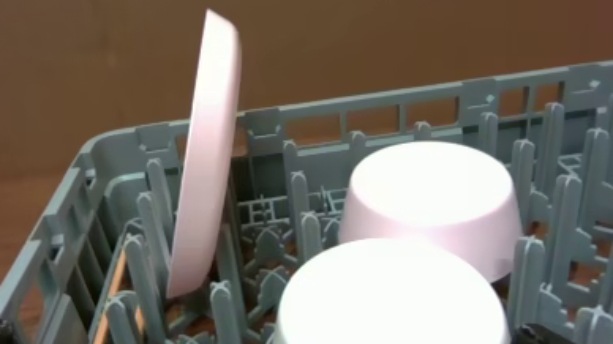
distance from camera to point 482,215? (in cm) Return JSON.

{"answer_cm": 29.6}

Out of point 583,169 and point 117,125, which one is the farther away? Return JSON.

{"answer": "point 117,125"}

Distance of point 329,338 from the lens? (in cm) Return JSON.

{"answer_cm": 21.8}

